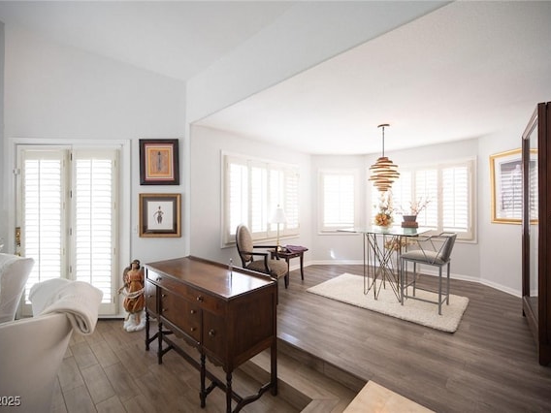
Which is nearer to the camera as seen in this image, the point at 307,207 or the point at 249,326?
the point at 249,326

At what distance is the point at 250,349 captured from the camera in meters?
1.80

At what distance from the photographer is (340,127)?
3475mm

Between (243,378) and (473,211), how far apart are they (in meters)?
4.35

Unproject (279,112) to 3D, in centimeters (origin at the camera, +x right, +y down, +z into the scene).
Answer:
(5, -111, 288)

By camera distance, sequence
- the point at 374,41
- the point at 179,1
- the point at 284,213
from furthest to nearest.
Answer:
1. the point at 284,213
2. the point at 179,1
3. the point at 374,41

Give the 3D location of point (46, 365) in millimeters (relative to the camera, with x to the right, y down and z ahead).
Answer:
(-1236, 860, 1318)

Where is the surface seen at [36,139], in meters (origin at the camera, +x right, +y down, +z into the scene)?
(-2.83, -0.80, 2.90)

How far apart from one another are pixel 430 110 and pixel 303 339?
2892mm

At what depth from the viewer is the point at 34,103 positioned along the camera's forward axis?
2.87 meters

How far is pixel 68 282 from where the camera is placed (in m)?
1.69

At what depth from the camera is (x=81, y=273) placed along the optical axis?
2.99m

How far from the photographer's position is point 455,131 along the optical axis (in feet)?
11.9

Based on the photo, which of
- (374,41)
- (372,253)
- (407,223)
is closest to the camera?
(374,41)

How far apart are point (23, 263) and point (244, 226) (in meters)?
2.33

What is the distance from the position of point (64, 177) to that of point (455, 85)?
434cm

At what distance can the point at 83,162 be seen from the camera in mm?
2976

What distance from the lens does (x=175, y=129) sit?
3147 mm

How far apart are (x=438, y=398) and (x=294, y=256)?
2.53m

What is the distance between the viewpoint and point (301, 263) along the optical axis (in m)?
4.21

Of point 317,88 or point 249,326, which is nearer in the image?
point 249,326

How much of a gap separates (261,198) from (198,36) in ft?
8.05
